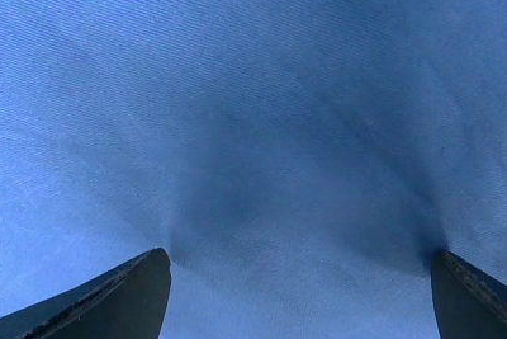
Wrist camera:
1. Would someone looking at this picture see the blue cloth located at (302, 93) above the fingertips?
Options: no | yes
yes
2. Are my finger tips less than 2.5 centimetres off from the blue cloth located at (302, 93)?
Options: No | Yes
No
